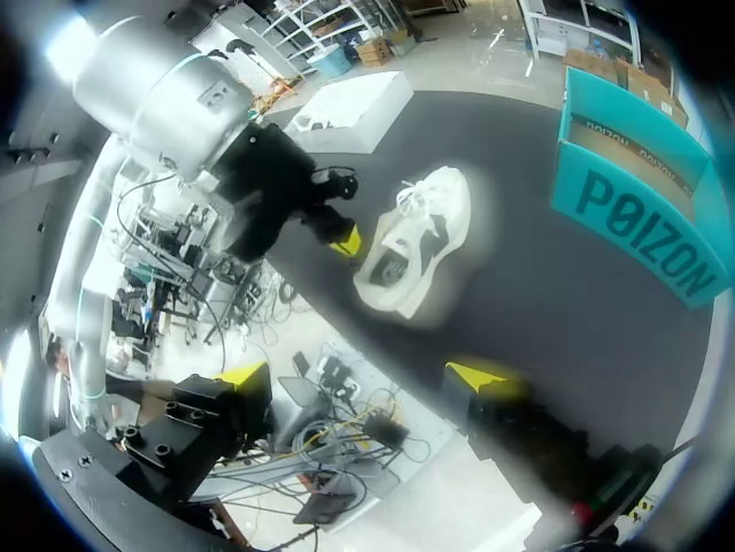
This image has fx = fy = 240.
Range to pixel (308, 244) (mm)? Roughly 589 millimetres
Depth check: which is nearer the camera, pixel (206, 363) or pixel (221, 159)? Pixel (221, 159)
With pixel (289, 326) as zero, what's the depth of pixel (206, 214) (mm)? Roughly 1597 millimetres
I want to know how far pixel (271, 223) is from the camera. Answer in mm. Roughly 183 millimetres
